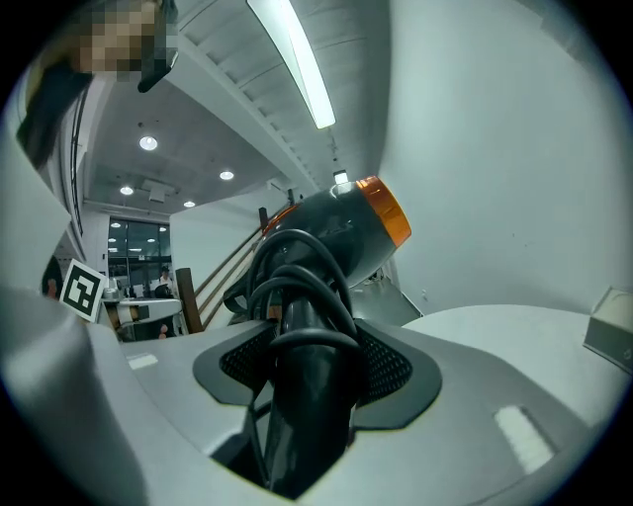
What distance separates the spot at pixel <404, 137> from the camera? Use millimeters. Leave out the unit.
934
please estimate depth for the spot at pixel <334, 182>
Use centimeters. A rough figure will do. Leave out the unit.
295
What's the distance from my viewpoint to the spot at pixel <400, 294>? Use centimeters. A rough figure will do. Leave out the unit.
256
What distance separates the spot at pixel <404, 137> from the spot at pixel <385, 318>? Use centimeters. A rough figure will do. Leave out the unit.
219
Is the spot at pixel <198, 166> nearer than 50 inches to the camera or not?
no
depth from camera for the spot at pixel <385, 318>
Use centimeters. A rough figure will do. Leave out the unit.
195
